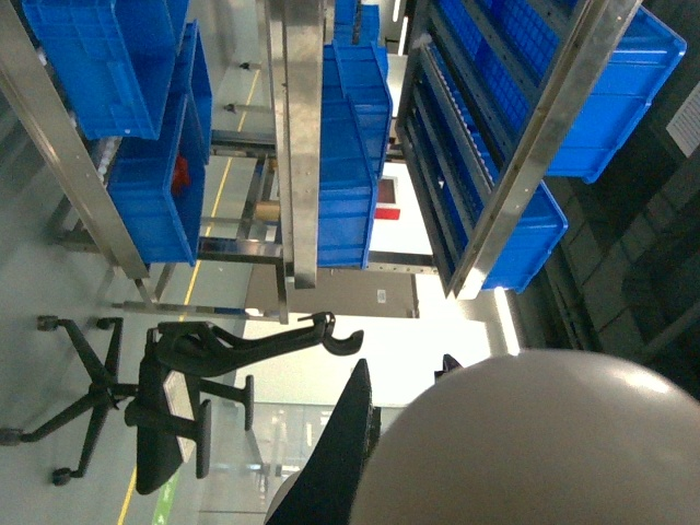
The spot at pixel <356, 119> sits 4.4 ft from the camera.
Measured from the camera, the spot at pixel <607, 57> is 2.6 ft away.
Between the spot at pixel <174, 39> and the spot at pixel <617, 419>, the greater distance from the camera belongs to the spot at pixel <174, 39>.
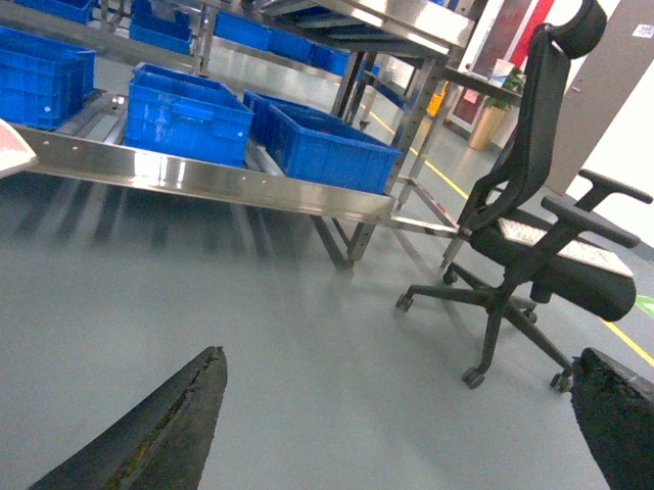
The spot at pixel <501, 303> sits 4.8 ft from the camera.
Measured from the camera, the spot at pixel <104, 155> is 3.5 ft away.
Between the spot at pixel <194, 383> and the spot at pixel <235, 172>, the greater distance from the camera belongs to the spot at pixel <235, 172>.
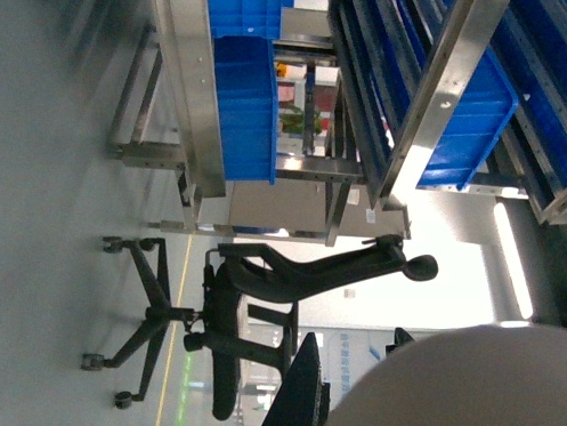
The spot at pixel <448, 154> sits 3.6 ft from the camera.
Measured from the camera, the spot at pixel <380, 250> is 5.4 ft away.
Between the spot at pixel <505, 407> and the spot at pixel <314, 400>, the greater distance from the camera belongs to the spot at pixel <314, 400>.
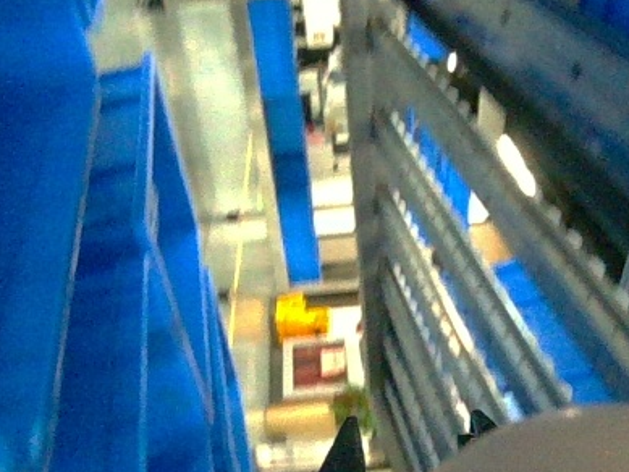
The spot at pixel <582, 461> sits 0.2 ft from the camera.
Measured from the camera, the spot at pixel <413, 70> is 2.6 ft away.
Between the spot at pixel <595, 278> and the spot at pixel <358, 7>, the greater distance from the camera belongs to the spot at pixel <358, 7>.
